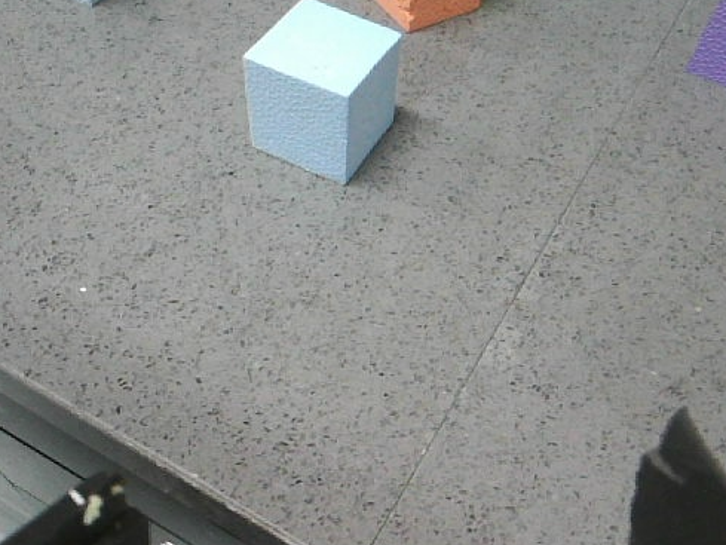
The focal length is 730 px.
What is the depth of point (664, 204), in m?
0.404
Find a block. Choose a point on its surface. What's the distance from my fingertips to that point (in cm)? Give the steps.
Where the fingertips would meet: at (388, 519), depth: about 11.7 cm
Block: at (322, 69), depth: about 35.8 cm
Forward = object depth - fingertip depth = 35.8 - 11.7 = 24.1 cm
Right of the fingertips: about -2.6 cm
Down from the fingertips: about -15.4 cm
Total distance = sqrt(forward^2 + right^2 + down^2) = sqrt(24.1^2 + (-2.6)^2 + (-15.4)^2) = 28.7 cm
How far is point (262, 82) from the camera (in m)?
0.368
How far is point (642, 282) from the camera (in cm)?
37.2
